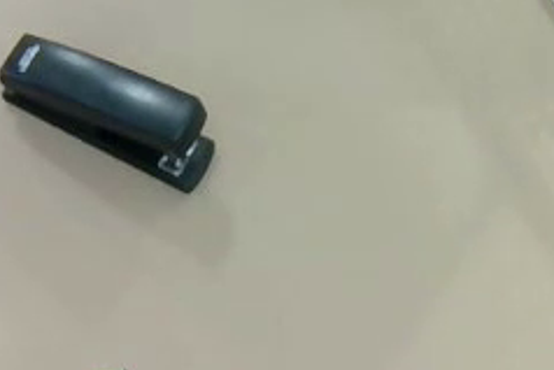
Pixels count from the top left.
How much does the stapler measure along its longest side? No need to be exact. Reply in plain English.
It's about 120 millimetres long.
